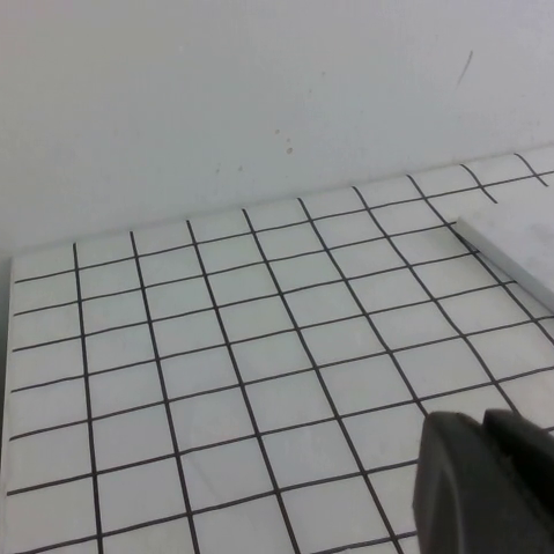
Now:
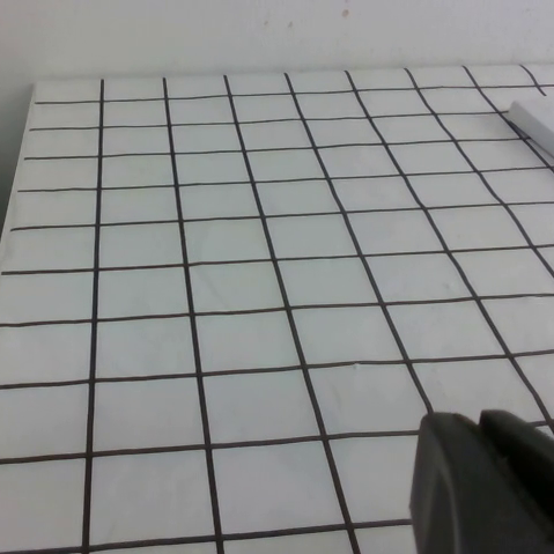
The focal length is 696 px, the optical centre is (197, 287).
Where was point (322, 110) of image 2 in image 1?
[282, 248]
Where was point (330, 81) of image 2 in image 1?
[286, 213]
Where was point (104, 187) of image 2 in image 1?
[90, 371]
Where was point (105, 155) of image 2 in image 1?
[87, 333]
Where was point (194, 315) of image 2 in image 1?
[191, 512]
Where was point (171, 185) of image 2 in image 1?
[153, 359]
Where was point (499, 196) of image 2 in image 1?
[457, 326]
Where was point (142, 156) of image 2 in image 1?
[122, 329]
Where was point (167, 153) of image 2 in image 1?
[144, 321]
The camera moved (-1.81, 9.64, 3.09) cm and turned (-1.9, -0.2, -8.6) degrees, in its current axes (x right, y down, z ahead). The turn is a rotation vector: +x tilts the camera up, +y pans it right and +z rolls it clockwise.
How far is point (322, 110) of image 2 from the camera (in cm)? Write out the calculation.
Match in image 1: (282, 248)
Lens distortion: small
With the camera's turn undone = (282, 248) rotated by (1.9, 0.2, 8.6) degrees = (291, 238)
Parallax in y = 238 - 110 = 128 px
Pixels from centre = 238 - 287 = -49 px
Depth = (focal length × move down - pixels from centre × move ahead) / parallax = (696 × 9.64 - (-49) × 3.09) / 128 = (6709.44 - (-151.41)) / 128 = 6860.85 / 128 = 53.6 cm
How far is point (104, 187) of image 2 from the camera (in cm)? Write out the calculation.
Match in image 1: (90, 371)
Lens distortion: small
With the camera's turn undone = (90, 371) rotated by (1.9, 0.2, 8.6) degrees = (83, 331)
Parallax in y = 331 - 187 = 144 px
Pixels from centre = 331 - 287 = 44 px
Depth = (focal length × move down - pixels from centre × move ahead) / parallax = (696 × 9.64 - 44 × 3.09) / 144 = (6709.44 - 135.96) / 144 = 6573.48 / 144 = 45.6 cm
